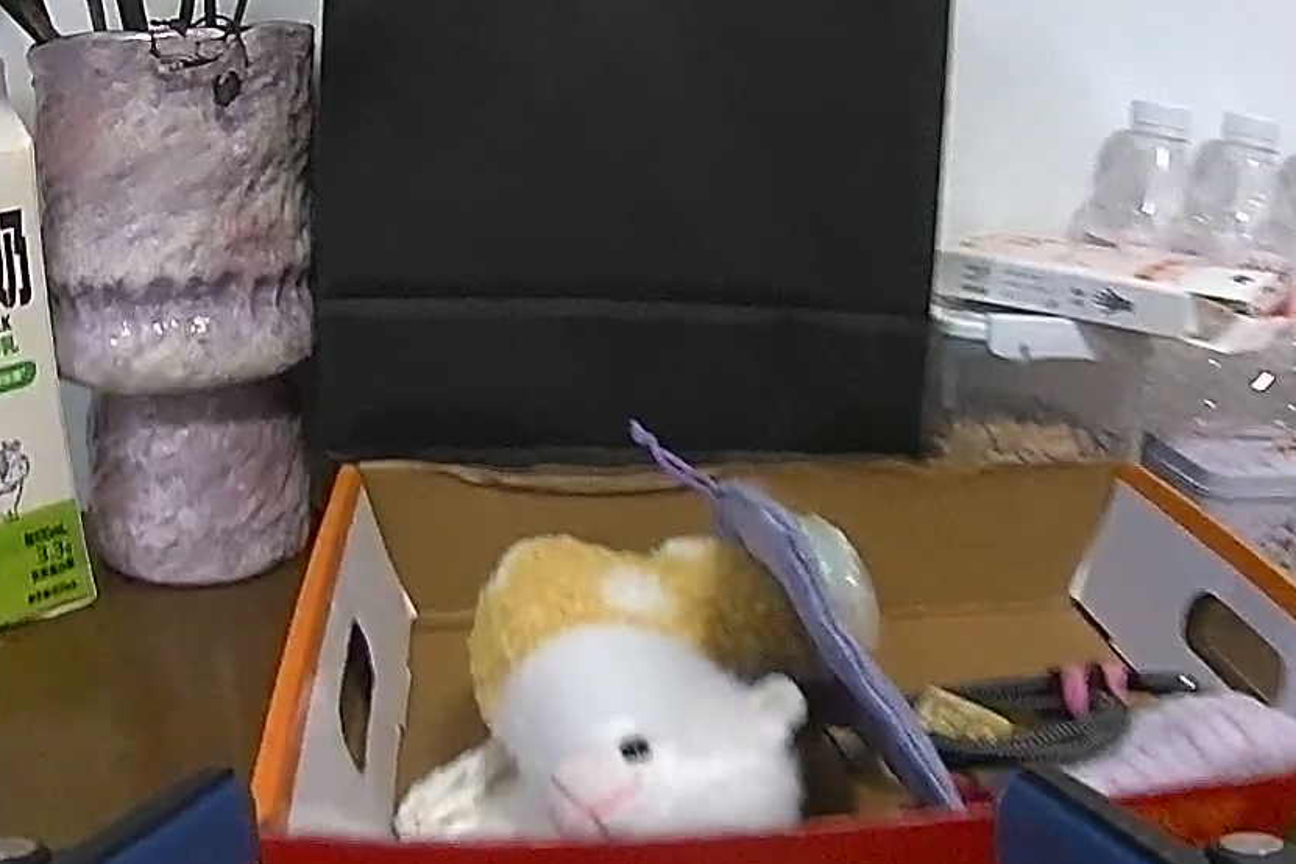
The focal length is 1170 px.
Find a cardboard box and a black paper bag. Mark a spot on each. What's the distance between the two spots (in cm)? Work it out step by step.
Cardboard box: pixel (1003, 566), depth ~ 48.2 cm
Black paper bag: pixel (630, 123), depth ~ 44.3 cm
Difference across the image ~ 23.9 cm
Depth difference = 48.2 - 44.3 = 3.9 cm
Straight-line distance = sqrt(difference across the image**2 + depth difference**2) = sqrt(23.9**2 + 3.9**2) = 24.2 cm
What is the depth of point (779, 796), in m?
0.26
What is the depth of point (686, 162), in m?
0.45
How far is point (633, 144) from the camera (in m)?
0.45
